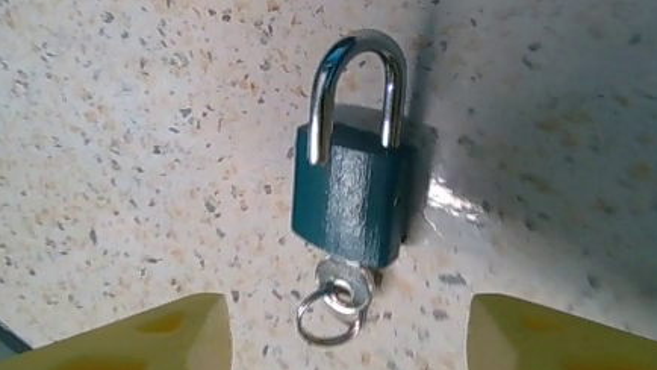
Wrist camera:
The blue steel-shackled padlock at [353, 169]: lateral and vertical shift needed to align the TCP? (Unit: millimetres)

1 mm right and 9 mm up to line up with the blue steel-shackled padlock at [353, 169].

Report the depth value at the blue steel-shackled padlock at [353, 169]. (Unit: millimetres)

Its depth is about 117 mm.

